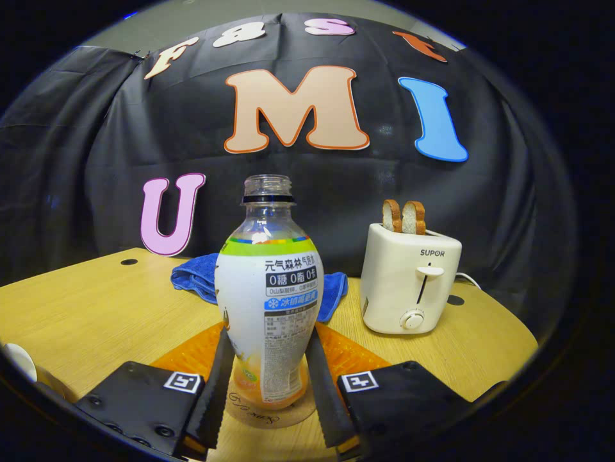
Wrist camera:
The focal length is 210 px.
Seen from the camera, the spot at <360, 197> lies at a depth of 0.536 m.
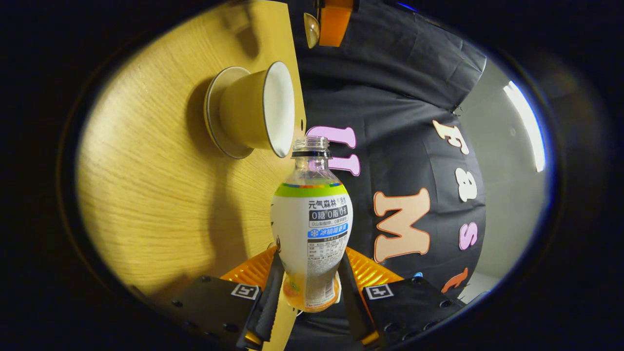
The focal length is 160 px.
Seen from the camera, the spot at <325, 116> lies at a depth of 0.888 m.
